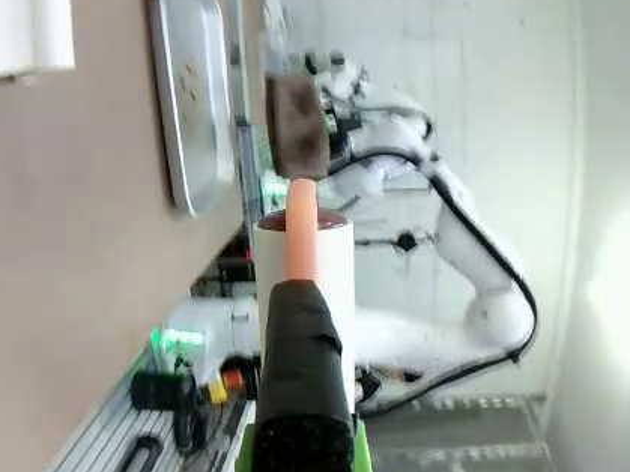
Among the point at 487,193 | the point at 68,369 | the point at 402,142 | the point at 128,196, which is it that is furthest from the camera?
the point at 487,193

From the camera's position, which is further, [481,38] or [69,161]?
[481,38]

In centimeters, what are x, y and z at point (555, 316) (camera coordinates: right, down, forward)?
(193.8, 60.8, 406.0)

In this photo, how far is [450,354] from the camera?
100.6 cm

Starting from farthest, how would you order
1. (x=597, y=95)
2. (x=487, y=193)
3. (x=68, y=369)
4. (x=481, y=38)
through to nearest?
(x=487, y=193) → (x=481, y=38) → (x=597, y=95) → (x=68, y=369)

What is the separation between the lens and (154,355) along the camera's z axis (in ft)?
3.18

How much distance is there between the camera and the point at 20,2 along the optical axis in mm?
301

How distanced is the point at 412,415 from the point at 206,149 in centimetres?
380.1

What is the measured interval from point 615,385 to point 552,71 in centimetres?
214.8

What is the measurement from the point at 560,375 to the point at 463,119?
84.56 inches

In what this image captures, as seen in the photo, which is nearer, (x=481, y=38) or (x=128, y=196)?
(x=128, y=196)

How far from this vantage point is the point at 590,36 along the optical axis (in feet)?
10.44

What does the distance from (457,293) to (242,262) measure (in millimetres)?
2237

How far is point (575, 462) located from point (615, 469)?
0.72 m

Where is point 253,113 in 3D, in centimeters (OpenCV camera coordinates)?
(-23.6, -48.6, 211.0)

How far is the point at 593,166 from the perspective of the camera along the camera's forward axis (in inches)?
132.69

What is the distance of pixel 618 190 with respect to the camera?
299.3cm

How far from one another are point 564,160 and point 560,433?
6.966 ft

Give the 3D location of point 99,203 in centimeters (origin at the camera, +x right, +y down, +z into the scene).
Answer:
(-22.7, -3.7, 54.7)

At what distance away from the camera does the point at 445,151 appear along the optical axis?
3.83m

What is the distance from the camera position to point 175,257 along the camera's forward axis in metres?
0.76

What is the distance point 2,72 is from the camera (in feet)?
1.03
